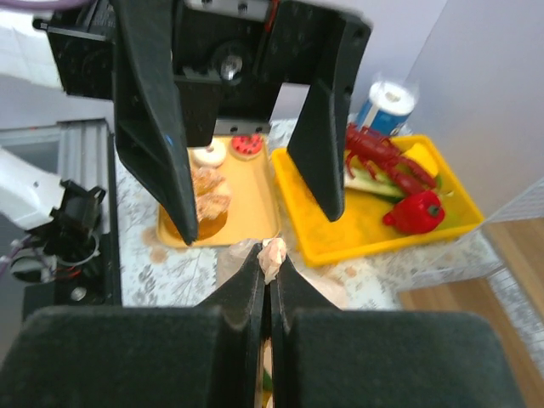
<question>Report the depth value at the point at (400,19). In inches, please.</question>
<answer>about 28.1 in</answer>
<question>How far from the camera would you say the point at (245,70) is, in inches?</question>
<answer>about 8.3 in</answer>
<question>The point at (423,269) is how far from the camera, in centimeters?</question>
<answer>about 62.5 cm</answer>
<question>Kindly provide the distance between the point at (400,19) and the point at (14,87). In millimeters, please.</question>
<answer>about 782 mm</answer>
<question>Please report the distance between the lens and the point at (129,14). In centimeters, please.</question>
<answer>about 14.0 cm</answer>
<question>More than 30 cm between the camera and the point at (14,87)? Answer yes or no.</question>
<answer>yes</answer>
